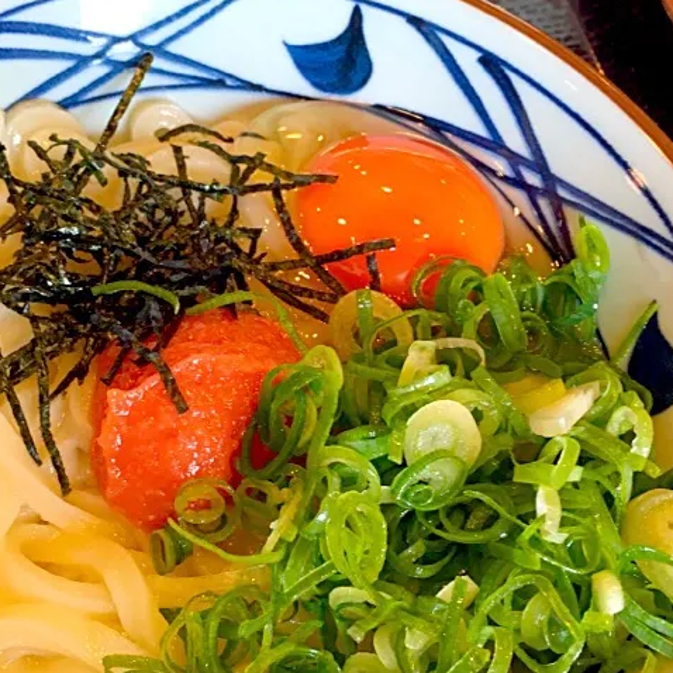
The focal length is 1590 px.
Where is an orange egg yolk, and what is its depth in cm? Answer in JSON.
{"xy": [397, 209], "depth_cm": 29.7}
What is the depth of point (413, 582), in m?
0.26
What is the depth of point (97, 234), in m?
0.28
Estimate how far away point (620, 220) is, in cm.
28.8
